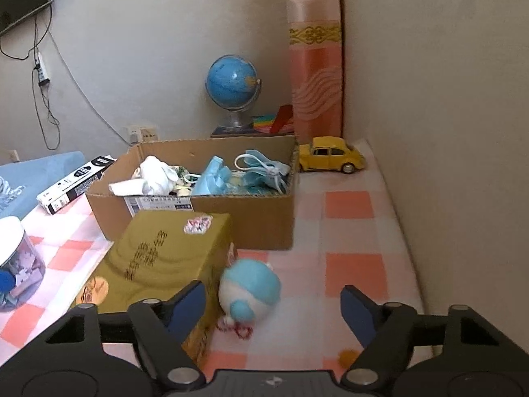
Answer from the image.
How wide is the blue-and-white plush toy located at x=249, y=288, so I know how far to open the claw, in metres?

Looks like 0.047 m.

I'm trying to figure out if the cardboard box located at x=262, y=220 or the blue-and-white plush toy located at x=249, y=288 is closer to the camera. Which?

That's the blue-and-white plush toy.

How far is the globe located at x=233, y=84 from where the picture was taken, in metres?

Around 1.004 m.

